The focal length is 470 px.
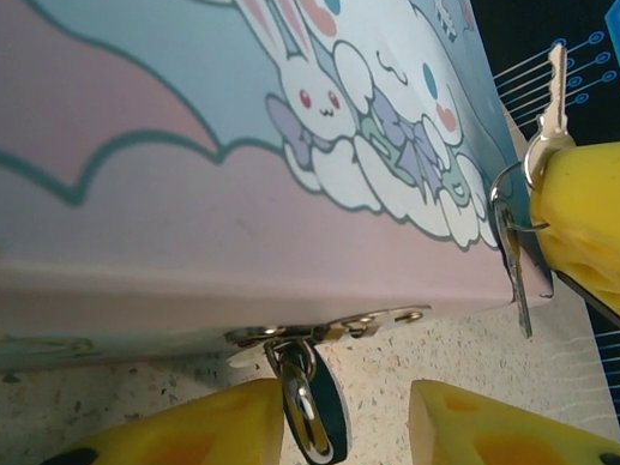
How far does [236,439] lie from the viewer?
0.067 metres

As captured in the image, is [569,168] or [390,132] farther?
[569,168]

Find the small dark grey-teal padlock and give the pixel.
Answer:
(315, 418)

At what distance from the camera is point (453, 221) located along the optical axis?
0.073 metres

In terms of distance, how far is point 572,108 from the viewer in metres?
0.635

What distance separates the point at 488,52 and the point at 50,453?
60.6 centimetres

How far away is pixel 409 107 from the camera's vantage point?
7.3 centimetres

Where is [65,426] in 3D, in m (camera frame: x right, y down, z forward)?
(-0.047, 0.037, 0.092)

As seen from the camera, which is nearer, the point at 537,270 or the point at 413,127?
the point at 413,127

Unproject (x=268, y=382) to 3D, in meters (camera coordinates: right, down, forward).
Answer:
(-0.008, 0.028, 0.086)

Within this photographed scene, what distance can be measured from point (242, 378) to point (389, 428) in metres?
0.074

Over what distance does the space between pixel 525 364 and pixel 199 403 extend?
0.312 meters

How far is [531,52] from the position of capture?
0.561m

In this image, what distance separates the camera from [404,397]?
189mm

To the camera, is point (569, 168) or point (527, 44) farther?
point (527, 44)

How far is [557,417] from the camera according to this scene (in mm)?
349

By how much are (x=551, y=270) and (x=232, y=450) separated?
9.3 cm

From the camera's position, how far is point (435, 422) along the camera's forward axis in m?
0.070
